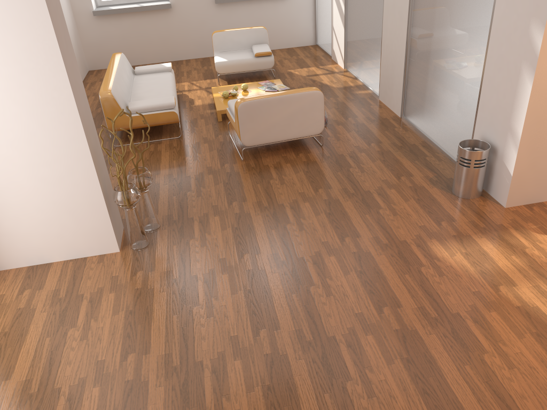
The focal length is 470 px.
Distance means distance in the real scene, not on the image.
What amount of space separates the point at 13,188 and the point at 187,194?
5.01 ft

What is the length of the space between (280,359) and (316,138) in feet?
10.3

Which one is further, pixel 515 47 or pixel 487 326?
pixel 515 47

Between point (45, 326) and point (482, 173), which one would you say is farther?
point (482, 173)

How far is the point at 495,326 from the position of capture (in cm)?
284

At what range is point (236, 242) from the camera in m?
3.76

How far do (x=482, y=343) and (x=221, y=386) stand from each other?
1.52 metres

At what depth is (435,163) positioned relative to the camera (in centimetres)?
466

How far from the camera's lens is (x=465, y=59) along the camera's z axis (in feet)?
13.8

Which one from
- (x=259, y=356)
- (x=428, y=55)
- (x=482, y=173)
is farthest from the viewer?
(x=428, y=55)

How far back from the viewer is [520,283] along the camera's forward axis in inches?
124

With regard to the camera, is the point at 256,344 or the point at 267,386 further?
the point at 256,344

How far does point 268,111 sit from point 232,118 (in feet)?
1.77

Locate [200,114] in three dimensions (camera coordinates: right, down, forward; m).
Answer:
(-0.97, -1.20, 6.30)

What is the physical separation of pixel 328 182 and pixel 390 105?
6.77 ft

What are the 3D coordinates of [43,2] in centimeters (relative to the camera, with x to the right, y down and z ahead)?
(-136, -120, 280)

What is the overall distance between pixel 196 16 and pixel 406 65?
4646 millimetres

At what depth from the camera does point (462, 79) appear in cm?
430

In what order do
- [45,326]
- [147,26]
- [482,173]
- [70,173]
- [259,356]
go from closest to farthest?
[259,356]
[45,326]
[70,173]
[482,173]
[147,26]

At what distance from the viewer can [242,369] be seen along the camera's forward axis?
270 cm

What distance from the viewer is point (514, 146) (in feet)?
12.1

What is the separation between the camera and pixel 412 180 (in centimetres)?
441

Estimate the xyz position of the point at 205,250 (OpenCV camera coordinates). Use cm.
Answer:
(-53, 36, 370)
